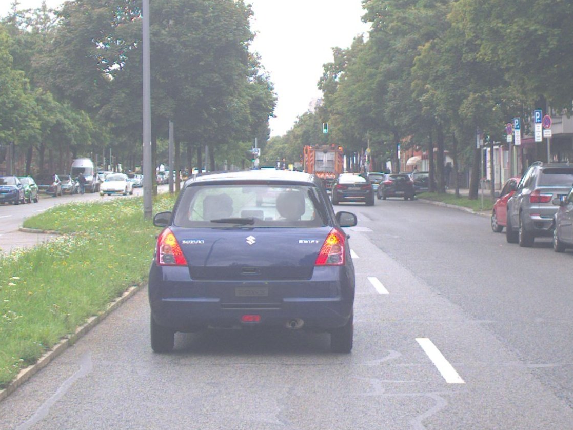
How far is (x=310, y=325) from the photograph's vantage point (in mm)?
13505

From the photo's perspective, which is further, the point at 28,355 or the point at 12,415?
the point at 28,355

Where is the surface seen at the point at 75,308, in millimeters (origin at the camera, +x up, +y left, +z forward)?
(-848, 1932, 16139)

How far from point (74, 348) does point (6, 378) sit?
9.27 feet

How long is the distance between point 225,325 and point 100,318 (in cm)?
322

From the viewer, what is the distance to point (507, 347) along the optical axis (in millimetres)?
15316

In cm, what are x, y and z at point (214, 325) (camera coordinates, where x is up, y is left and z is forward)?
(-83, 55, 1347)

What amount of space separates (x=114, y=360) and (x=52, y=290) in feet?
11.3

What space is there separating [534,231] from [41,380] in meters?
26.6

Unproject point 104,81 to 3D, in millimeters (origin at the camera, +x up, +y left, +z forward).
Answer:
(4320, 5923, 57204)

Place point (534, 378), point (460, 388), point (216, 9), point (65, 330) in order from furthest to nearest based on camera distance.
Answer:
point (216, 9)
point (65, 330)
point (534, 378)
point (460, 388)

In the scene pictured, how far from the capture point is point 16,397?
1128 cm

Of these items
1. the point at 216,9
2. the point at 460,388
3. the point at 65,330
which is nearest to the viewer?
the point at 460,388

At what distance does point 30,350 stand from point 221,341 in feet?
5.74

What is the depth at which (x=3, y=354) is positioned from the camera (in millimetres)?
12508

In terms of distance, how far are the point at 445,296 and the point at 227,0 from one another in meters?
36.6

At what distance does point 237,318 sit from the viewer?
13.5 meters

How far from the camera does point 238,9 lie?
186ft

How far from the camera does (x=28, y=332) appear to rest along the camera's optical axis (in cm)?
1368

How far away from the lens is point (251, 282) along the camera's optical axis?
533 inches

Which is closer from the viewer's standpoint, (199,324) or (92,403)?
(92,403)

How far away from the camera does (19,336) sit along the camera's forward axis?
13.4m
